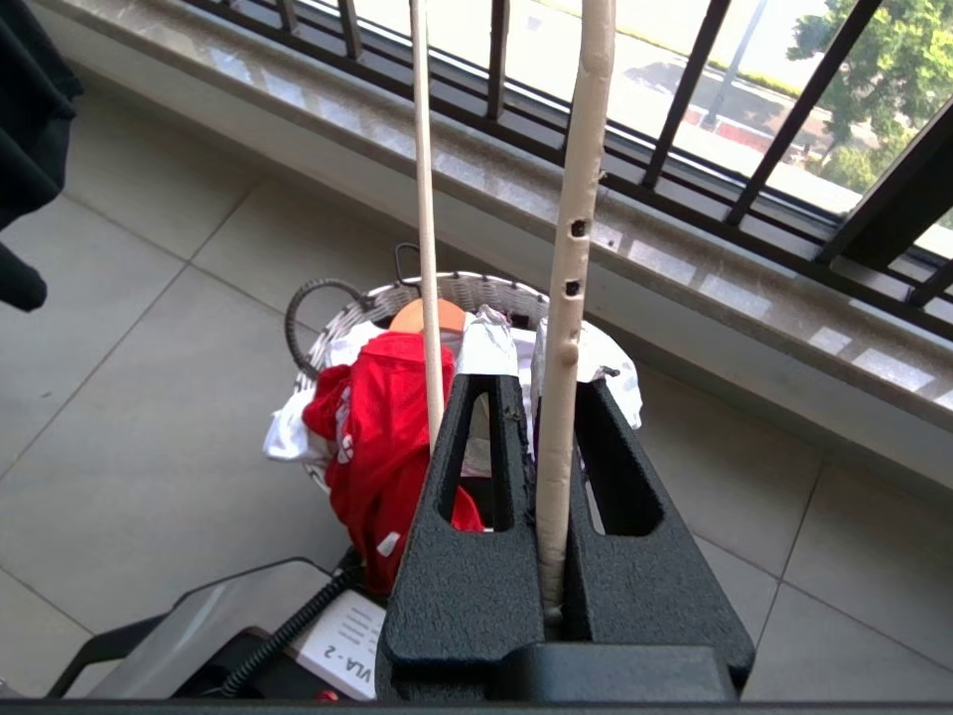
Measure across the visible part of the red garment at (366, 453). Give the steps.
Actual span ~ 29.6 cm
Opposite edges: (361, 349), (374, 591)
Span in pixels = sqrt((374 - 361)**2 + (591 - 349)**2) = 242 px
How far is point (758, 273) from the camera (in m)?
0.91
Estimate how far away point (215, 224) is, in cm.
128.5
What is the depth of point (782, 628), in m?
0.98
